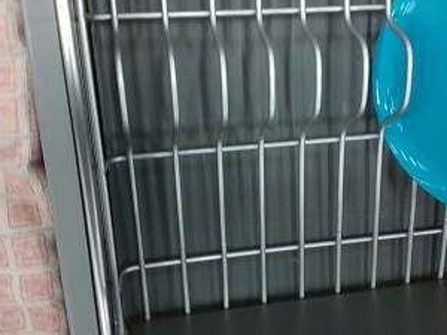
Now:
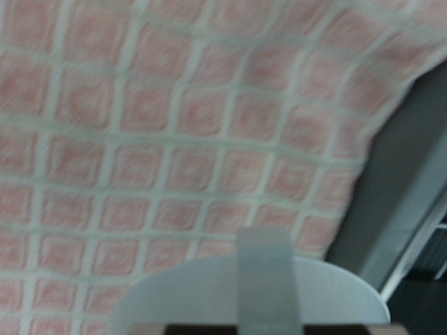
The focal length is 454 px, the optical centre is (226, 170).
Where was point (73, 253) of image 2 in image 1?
out of view
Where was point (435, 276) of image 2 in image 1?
[260, 303]
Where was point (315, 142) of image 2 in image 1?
out of view
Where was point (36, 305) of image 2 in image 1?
out of view
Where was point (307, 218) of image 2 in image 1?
[20, 280]
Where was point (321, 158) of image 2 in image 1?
[3, 233]
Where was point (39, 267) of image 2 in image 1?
out of view
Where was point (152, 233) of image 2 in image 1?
out of view
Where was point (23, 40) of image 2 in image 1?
out of view
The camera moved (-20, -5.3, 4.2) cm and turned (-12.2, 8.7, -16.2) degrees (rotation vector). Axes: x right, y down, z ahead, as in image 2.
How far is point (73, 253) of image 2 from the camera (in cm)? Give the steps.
In image 1: out of view, so can't triangulate
Estimated depth ≈ 19.4 cm
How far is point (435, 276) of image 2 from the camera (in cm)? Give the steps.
In image 1: (260, 303)
Lens distortion: small
Corrected for the turn = (260, 303) rotated by (12.2, -8.7, 16.2) degrees = (168, 199)
Shift in x = 168 − 435 = -267 px
Pixels from centre = 168 − 226 = -58 px
Depth = (focal length × move right − pixels from centre × move ahead) ÷ shift = (454 × (-20) − (-58) × 4.2) ÷ (-267) = (-9080 − (-243.6)) ÷ (-267) = -8836.4 ÷ (-267) = 33.1 cm
